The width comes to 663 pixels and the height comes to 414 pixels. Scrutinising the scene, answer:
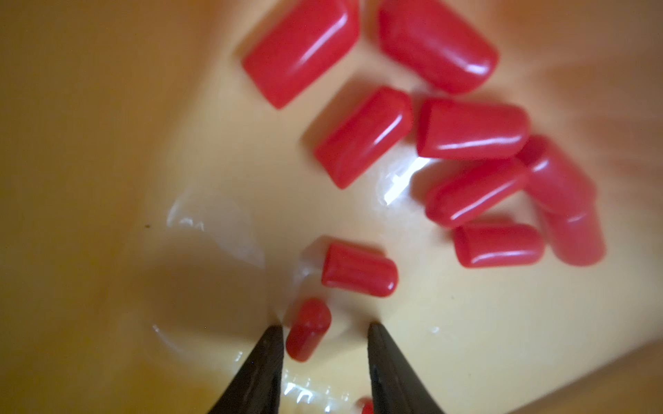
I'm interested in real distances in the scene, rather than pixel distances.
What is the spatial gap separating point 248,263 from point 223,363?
0.057 meters

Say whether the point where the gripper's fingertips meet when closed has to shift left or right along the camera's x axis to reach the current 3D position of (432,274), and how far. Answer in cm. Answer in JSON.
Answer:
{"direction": "right", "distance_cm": 3.5}

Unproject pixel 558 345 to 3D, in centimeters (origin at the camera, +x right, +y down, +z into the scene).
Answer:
(9.8, 5.6, 9.8)

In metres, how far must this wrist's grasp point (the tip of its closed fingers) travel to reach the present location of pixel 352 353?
0.013

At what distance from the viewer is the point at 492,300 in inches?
3.37

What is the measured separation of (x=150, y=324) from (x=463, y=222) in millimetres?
116

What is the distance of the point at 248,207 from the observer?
0.215 feet

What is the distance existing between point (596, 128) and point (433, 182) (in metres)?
0.043

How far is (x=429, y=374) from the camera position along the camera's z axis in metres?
0.107

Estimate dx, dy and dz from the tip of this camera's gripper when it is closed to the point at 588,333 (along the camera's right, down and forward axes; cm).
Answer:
(10.7, 0.0, 0.0)

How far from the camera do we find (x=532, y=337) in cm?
9.6

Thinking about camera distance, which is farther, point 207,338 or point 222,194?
point 207,338

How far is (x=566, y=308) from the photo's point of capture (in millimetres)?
89

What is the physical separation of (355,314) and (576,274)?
7.9cm

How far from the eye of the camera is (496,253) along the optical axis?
0.069 metres

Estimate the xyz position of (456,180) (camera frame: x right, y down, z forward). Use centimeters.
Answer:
(3.6, -0.6, 6.5)

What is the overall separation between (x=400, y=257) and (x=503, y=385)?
9.6 centimetres

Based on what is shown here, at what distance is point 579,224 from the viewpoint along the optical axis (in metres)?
0.068

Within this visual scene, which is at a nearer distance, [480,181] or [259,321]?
[480,181]

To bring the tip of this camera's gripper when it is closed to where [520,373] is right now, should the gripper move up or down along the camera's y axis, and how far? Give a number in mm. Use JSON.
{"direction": "down", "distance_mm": 23}

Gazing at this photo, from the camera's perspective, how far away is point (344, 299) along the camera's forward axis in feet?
0.270

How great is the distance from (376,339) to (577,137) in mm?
83

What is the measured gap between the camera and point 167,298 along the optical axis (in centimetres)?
8.4

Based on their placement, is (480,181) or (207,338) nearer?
(480,181)

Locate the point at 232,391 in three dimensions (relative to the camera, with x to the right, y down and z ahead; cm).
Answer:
(-2.6, 4.7, 6.2)
